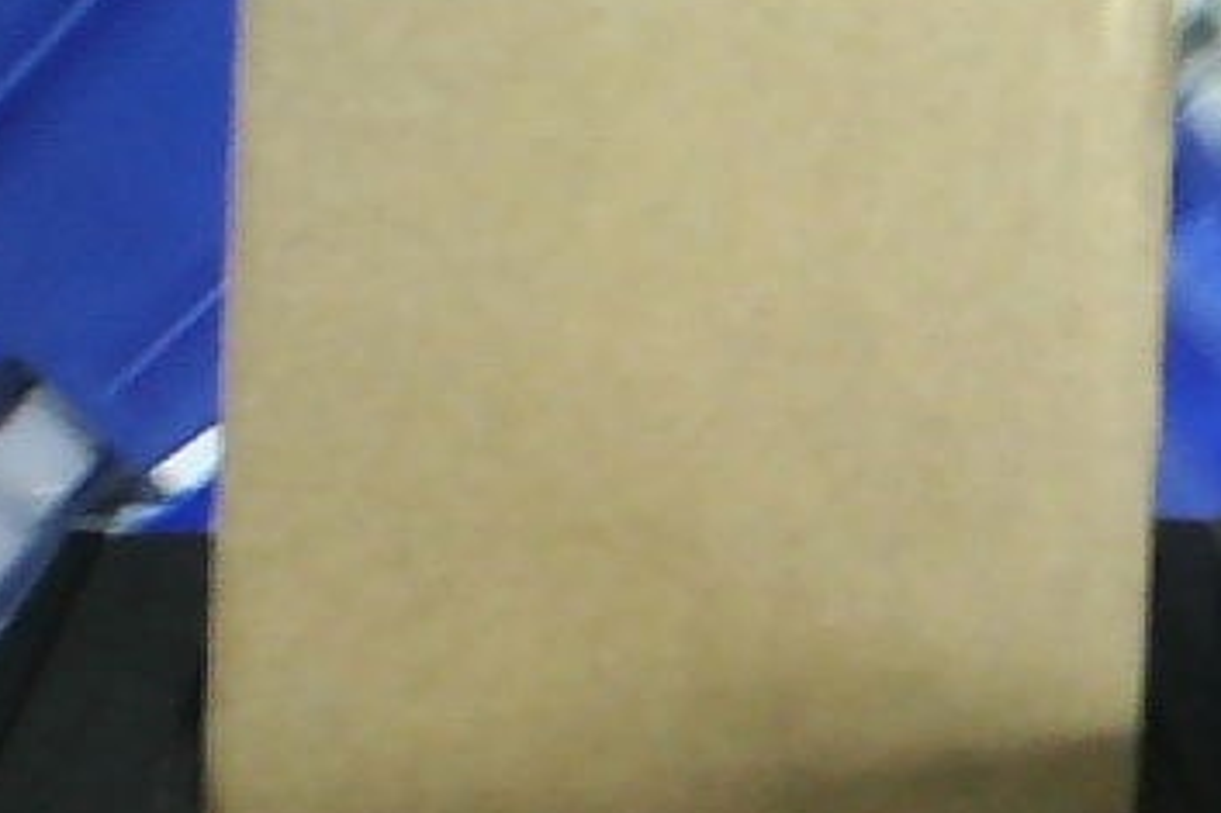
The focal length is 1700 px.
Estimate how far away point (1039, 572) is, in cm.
8.8
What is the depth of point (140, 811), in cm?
7.8
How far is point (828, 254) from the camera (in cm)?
8.8
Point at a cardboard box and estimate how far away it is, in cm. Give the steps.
Position in the image: (693, 195)
Edges: (235, 206), (1165, 248)
Apparent span = √((1165 − 235)² + (248 − 206)²) = 931 px
Real span ≈ 5.0 cm
Distance = focal length × real span / apparent span = 1700 × 5.0 / 931 = 9.1 cm
